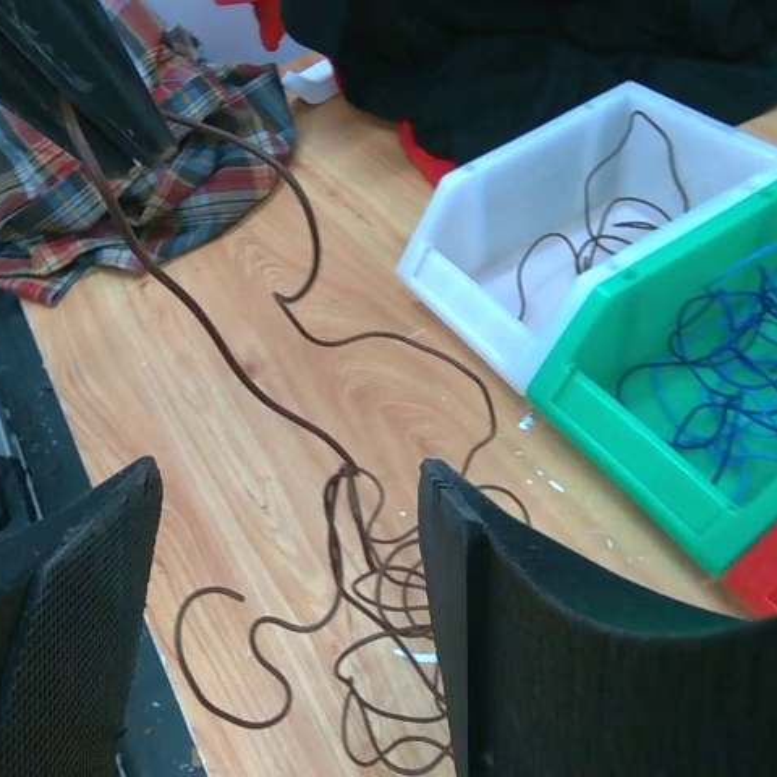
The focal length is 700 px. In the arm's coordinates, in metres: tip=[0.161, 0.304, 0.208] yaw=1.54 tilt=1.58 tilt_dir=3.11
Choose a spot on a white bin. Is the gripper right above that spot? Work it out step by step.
White bin: pixel (509, 201)
Spot straight below the gripper: (388, 728)
Offset right in the picture ~ 0.097 m
Offset up in the picture ~ 0.280 m
Picture right, in the arm's axes = (cos(yaw), sin(yaw)) = (cos(1.54), sin(1.54)) = (0.031, 1.000)
Picture up, in the arm's axes = (-sin(yaw), cos(yaw)) = (-1.000, 0.031)
Move = offset right * picture right + offset up * picture up = 0.097 * (0.031, 1.000) + 0.280 * (-1.000, 0.031) = (-0.277, 0.106) m
Target = tip + move = (0.161, 0.304) + (-0.277, 0.106) = (-0.116, 0.410) m
Length of the move = sqrt((-0.277)**2 + 0.106**2) = 0.297 m
Lined up (within 0.02 m)? 0.297 >= 0.02, so no
